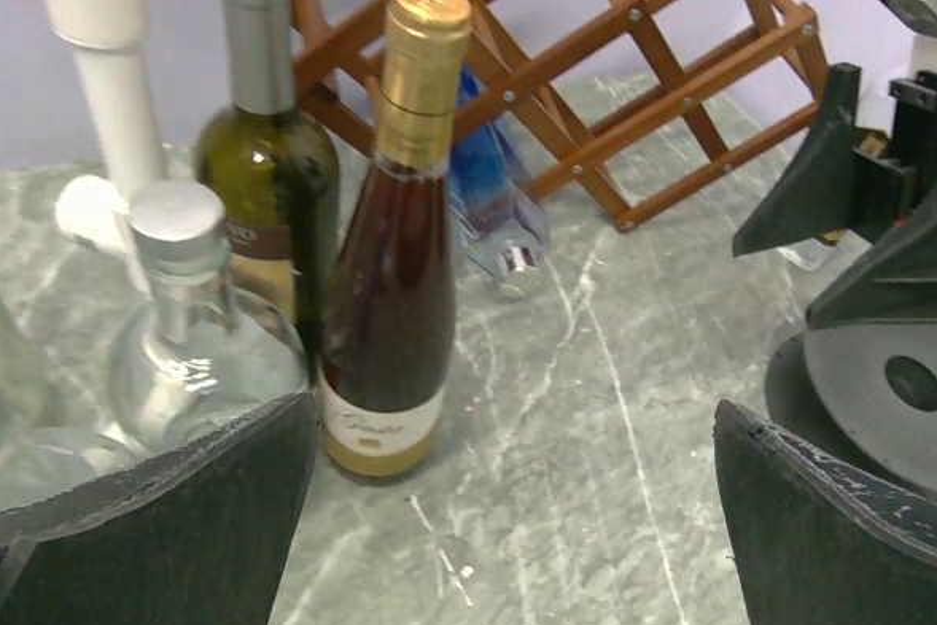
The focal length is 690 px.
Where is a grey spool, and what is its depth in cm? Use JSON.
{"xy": [912, 385], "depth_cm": 56.4}
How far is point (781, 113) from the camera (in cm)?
89.0
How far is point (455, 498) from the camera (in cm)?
47.1
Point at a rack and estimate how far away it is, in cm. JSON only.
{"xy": [517, 75], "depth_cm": 49.3}
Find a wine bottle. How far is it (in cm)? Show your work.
Position in the image: (264, 161)
Opposite edges: (194, 161), (338, 161)
Size in pixels = 338 - 194 = 144 px
Physical size ~ 7.0 cm
Depth = focal length * physical size / size in pixels = 690 * 7.0 / 144 = 33.5 cm
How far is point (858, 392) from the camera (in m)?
0.532
